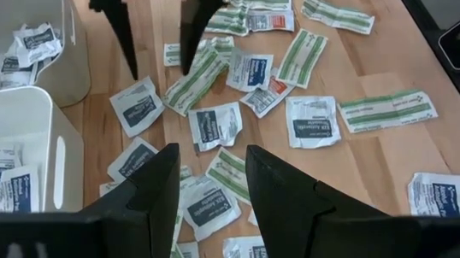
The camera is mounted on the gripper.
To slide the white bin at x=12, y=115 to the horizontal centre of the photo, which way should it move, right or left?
Right.
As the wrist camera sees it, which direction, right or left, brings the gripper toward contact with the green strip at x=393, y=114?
Right.
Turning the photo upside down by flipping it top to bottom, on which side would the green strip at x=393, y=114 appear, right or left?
Right.
